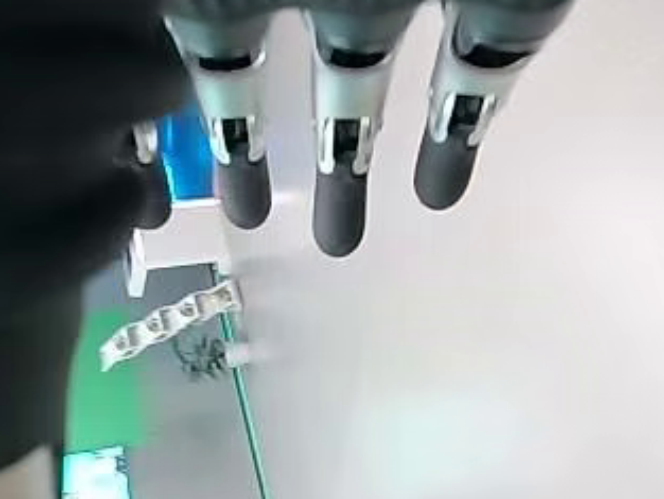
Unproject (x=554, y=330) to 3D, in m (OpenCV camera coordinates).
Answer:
(0.329, 0.124, 1.040)

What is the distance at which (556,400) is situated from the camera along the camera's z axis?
1048 mm

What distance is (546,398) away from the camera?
107.0cm

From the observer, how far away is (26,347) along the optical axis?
58 mm

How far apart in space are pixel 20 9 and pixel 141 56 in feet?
0.038

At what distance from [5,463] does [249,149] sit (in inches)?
4.95

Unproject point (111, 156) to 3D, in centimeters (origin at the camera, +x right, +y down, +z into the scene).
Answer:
(-2.0, -0.8, 6.2)

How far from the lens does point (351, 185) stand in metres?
0.181

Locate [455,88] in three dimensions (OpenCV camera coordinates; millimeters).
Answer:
(23, -30, 141)

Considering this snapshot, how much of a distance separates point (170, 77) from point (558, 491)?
112.6 cm

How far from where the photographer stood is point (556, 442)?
105.3 cm

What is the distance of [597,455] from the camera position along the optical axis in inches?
38.29

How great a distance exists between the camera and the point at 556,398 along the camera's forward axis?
104.7cm

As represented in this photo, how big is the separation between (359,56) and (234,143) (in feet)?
0.150

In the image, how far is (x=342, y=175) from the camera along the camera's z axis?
176 millimetres

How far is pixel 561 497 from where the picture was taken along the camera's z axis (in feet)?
3.437
